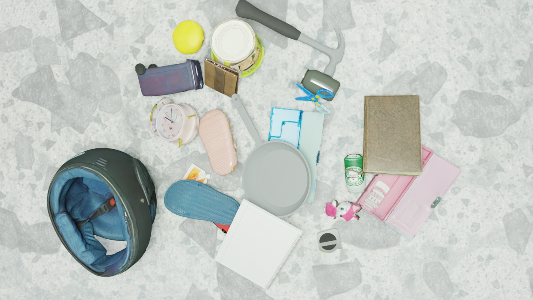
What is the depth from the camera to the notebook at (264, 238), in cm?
104.0
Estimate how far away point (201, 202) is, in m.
1.029
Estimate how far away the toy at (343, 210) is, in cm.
103.8
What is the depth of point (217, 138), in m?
1.008
